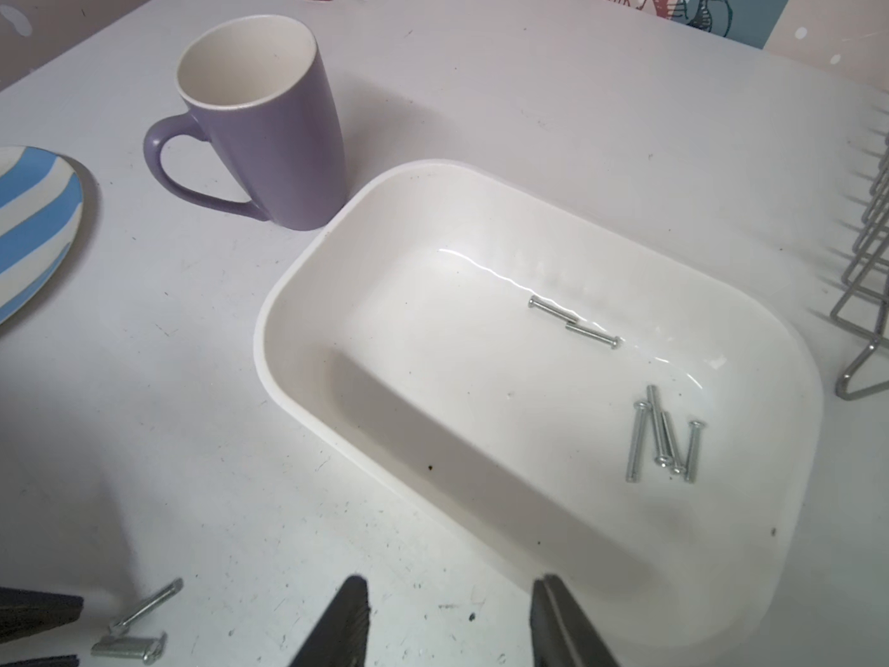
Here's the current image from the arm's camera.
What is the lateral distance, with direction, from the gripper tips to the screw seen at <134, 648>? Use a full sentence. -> The side-to-side move that centers the gripper on the screw seen at <134, 648> is 15.4 cm left.
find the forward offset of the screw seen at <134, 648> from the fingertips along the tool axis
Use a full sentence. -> Along the tool axis, the screw seen at <134, 648> sits beyond the tool tip by 6.3 cm.
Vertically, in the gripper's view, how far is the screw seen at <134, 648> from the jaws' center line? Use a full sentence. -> Relative to where the jaws point in the wrist view, the screw seen at <134, 648> is 12.7 cm down.
